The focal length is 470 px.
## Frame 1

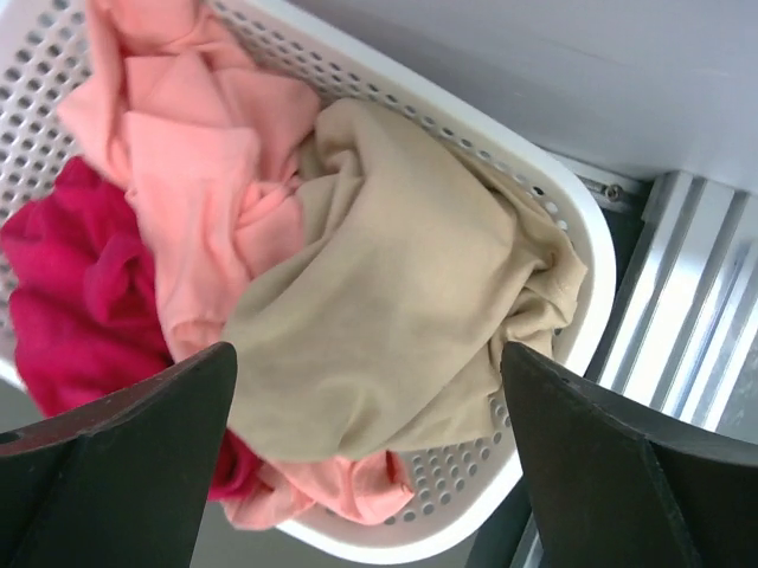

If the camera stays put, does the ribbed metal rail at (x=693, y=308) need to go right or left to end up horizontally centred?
left
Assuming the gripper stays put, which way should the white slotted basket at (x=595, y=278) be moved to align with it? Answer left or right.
left
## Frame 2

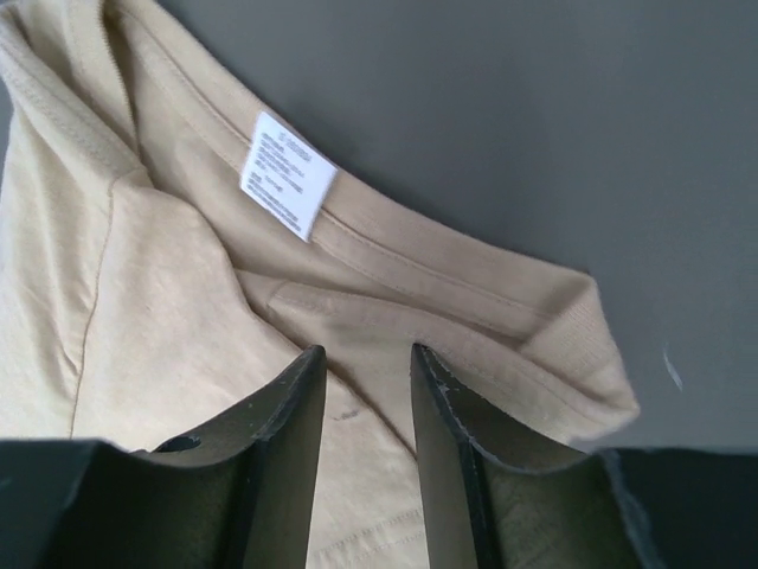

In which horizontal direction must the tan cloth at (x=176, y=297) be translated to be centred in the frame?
right
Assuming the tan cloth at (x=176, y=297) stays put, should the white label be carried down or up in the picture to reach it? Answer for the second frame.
down
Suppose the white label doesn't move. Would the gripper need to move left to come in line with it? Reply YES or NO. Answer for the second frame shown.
YES
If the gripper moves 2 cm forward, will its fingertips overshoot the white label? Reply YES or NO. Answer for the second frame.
NO
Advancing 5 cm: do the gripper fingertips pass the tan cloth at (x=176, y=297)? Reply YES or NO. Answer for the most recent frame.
YES
